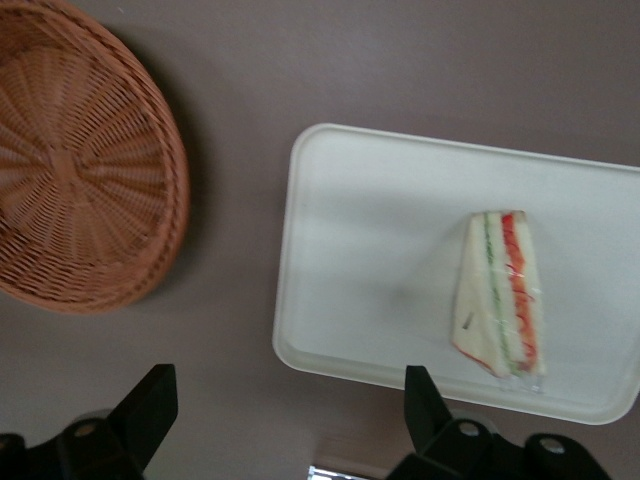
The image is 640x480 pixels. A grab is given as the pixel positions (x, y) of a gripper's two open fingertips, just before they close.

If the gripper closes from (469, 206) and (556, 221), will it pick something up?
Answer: No

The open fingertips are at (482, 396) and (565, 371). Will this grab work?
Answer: No

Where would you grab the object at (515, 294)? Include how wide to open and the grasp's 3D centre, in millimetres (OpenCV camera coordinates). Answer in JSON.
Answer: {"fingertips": [[467, 364], [551, 336]], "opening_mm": 69, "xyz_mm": [153, 88, 319]}

